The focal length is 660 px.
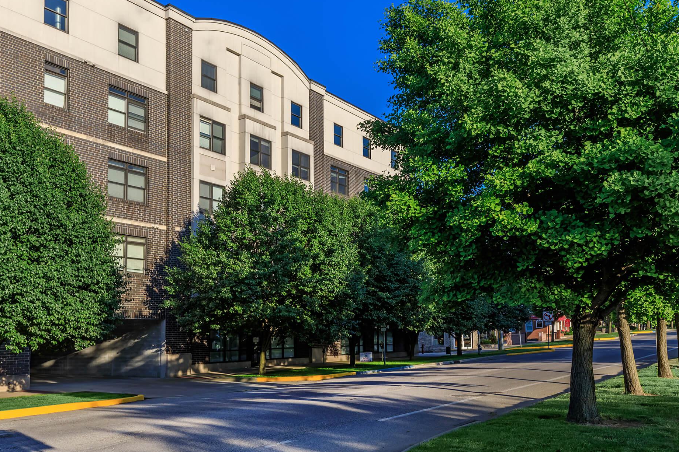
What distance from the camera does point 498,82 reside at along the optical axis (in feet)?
38.6

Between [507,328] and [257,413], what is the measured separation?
37543 mm

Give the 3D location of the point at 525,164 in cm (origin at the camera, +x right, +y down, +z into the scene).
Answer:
(357, -119, 1266)

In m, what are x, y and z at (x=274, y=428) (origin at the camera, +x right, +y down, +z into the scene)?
(-1.37, 4.25, 14.07)

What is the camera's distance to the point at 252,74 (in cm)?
3703

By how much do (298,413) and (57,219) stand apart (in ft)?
32.6

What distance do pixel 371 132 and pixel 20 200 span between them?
10423 millimetres

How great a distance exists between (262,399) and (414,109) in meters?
10.2

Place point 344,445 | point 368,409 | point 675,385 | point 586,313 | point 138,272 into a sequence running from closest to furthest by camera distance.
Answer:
point 344,445, point 586,313, point 368,409, point 675,385, point 138,272

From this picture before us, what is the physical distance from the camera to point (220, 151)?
3476cm

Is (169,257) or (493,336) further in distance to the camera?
(493,336)

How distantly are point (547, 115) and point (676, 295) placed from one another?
25.4ft

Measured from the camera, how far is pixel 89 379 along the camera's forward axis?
30841mm

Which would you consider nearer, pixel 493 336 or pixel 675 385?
pixel 675 385

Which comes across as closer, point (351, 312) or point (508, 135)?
point (508, 135)

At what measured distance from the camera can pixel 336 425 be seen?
14407 mm

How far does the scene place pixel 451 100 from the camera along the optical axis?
13.1 metres

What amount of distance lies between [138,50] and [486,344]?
47259 millimetres

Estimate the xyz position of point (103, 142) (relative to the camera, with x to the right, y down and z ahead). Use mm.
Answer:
(-10337, -3688, 28837)

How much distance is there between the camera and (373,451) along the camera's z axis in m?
11.6

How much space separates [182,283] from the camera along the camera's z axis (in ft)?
96.6

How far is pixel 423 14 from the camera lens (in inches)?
687

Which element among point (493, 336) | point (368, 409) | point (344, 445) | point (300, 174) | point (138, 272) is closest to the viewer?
point (344, 445)
